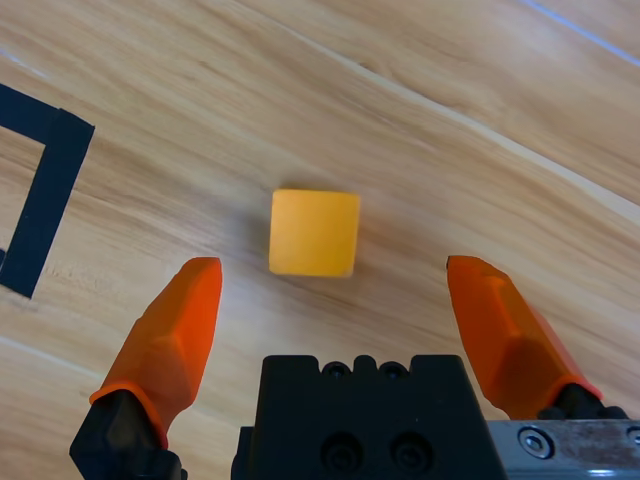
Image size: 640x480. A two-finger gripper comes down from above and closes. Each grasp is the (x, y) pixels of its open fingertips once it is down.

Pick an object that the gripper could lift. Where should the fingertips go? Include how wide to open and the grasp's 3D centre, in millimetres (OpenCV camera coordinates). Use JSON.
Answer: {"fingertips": [[252, 227], [371, 229]], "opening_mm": 63, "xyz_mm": [-4, -10, 209]}

